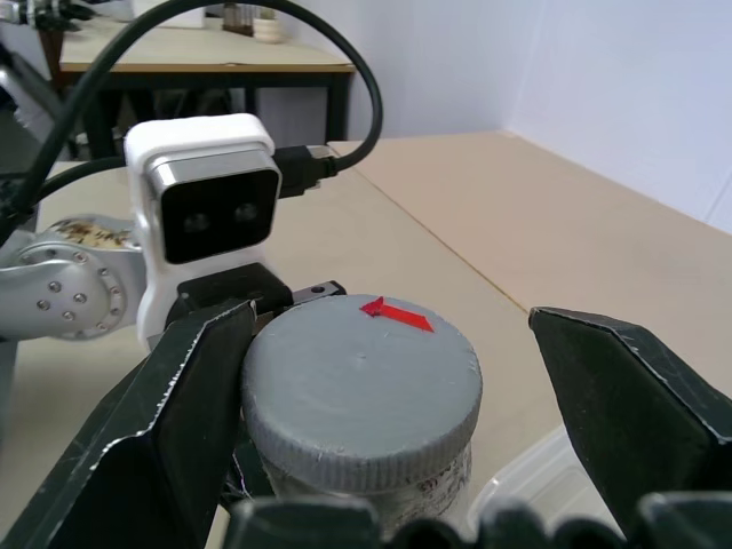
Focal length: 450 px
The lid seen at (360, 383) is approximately 0.046 m in width.
